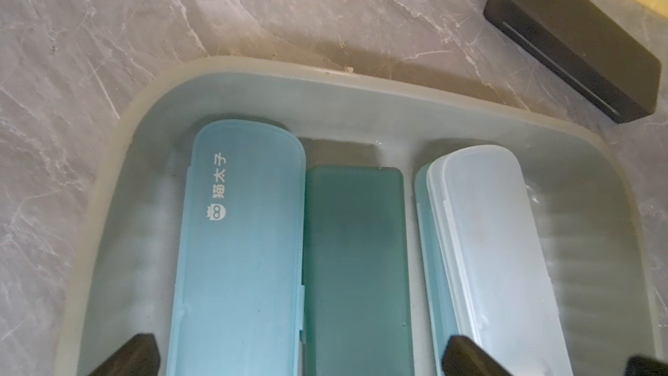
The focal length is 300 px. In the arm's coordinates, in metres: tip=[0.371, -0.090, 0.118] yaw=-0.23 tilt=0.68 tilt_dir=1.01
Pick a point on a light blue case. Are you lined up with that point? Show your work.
Light blue case: pixel (237, 306)
Going straight down, the gripper lands at: (256, 298)
Gap right in the image: about -0.010 m
Gap up in the image: about -0.003 m
Image right, in the arm's axes = (cos(yaw), sin(yaw)) = (cos(-0.23), sin(-0.23)) = (0.974, -0.228)
Image up, in the arm's axes = (-sin(yaw), cos(yaw)) = (0.228, 0.974)
Move = gap right * image right + gap up * image up = -0.010 * (0.974, -0.228) + (-0.003) * (0.228, 0.974) = (-0.010, -0.001) m
Target = tip + move = (0.371, -0.090) + (-0.010, -0.001) = (0.361, -0.091) m
Length of the move = sqrt((-0.010)^2 + (-0.001)^2) = 0.010 m
Lined up (within 0.02 m)? 0.010 < 0.02, so yes
